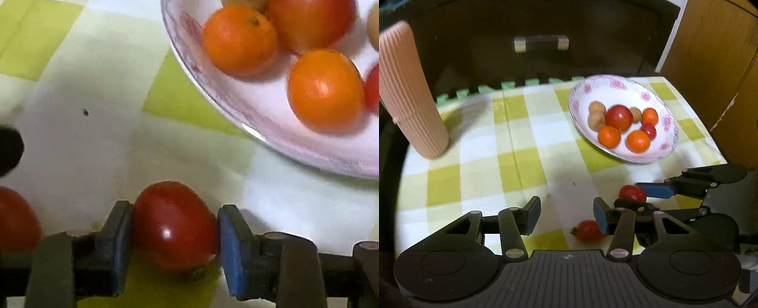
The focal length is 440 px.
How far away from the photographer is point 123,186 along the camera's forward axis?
0.607ft

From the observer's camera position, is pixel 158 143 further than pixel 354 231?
Yes

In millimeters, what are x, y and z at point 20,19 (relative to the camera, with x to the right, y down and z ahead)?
(-98, -77, 232)

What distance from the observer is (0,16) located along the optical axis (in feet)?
0.767

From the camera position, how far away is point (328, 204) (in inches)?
6.93

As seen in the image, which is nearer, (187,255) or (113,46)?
(187,255)

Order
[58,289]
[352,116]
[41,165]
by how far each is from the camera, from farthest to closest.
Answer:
[41,165], [352,116], [58,289]

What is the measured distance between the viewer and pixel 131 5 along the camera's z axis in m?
0.233

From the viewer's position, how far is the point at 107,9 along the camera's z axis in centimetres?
23.3

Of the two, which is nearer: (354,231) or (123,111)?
(354,231)

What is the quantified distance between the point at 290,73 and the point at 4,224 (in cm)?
12.4

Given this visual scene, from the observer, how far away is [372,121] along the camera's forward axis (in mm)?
183

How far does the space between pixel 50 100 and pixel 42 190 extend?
0.156ft

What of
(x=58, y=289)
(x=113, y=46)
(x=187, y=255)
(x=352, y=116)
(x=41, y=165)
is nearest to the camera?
(x=58, y=289)

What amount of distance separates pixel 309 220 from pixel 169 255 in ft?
0.220

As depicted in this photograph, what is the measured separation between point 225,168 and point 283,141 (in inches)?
1.43

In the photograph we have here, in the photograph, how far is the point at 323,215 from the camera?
174 mm

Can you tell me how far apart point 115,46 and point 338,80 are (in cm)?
11.6

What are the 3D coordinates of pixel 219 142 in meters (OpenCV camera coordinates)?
(0.013, -0.005, 0.193)

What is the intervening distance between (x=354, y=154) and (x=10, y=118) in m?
0.159

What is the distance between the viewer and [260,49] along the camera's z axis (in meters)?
0.178

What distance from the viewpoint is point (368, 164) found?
151 mm

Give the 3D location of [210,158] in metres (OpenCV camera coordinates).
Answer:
(0.009, 0.002, 0.189)
